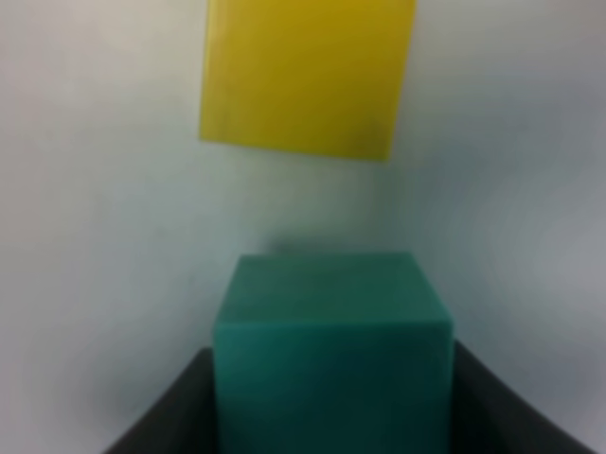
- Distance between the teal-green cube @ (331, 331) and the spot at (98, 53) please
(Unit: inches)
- About 3.6 inches.
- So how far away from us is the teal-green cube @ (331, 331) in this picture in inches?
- About 3.9 inches.
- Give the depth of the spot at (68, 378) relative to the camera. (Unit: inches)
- About 6.2 inches.
